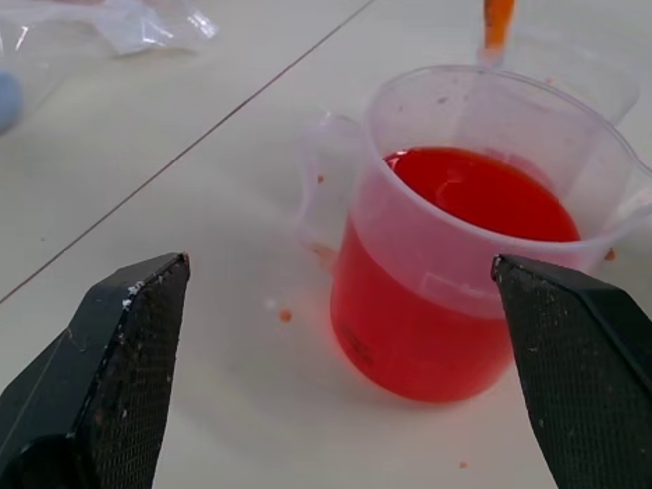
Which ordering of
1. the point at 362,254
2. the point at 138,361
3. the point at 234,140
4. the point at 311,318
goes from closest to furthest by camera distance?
the point at 138,361, the point at 362,254, the point at 311,318, the point at 234,140

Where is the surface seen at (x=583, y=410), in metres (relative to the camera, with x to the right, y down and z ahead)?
(0.034, 0.022, 0.076)

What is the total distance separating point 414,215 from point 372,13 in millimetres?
349

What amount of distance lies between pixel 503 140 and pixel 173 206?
0.542ft

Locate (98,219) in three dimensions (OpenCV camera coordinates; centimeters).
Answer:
(-11.7, -1.3, 27.5)

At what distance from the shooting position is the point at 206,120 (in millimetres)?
338

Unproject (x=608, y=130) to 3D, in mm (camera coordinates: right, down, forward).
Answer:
(100, -41, 200)

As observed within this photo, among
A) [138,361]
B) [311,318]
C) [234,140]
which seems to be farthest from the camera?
[234,140]

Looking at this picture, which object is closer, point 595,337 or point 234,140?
point 595,337

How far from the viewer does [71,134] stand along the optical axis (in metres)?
0.315

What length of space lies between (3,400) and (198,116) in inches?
11.79

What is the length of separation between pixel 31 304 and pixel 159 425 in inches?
7.49

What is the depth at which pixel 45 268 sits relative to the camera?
251 mm

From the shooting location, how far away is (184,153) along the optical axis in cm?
31.5

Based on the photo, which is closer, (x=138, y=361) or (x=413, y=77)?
(x=138, y=361)

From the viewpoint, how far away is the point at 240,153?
32.0 centimetres

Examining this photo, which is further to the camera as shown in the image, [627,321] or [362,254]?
[362,254]

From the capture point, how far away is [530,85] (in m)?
0.207

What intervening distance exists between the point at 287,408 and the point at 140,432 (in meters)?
0.155

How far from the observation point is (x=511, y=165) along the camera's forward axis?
222 millimetres

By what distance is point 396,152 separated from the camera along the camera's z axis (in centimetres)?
22.4

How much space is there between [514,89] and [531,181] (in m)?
0.036

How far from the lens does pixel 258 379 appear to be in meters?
0.228
